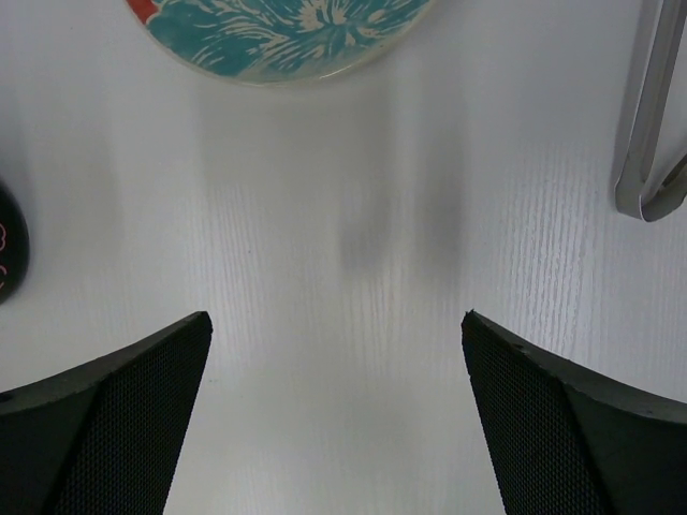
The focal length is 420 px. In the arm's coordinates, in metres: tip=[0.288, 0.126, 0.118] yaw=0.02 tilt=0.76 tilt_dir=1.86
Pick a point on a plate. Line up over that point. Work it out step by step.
Plate: at (281, 32)
Going straight down, the gripper lands at: (379, 270)
Gap right in the image ≈ -0.052 m
Gap up in the image ≈ 0.132 m
Image right, in the arm's axes = (cos(yaw), sin(yaw)) = (cos(0.02), sin(0.02)) = (1.000, 0.020)
Image up, in the arm's axes = (-sin(yaw), cos(yaw)) = (-0.020, 1.000)
Move = gap right · image right + gap up · image up = -0.052 · (1.000, 0.020) + 0.132 · (-0.020, 1.000) = (-0.055, 0.131) m
Goal = tip + move = (0.288, 0.126) + (-0.055, 0.131) = (0.233, 0.257) m
Length of the move = √((-0.055)² + 0.131²) = 0.142 m
Already lined up (within 0.02 m)? 0.142 ≥ 0.02, so no
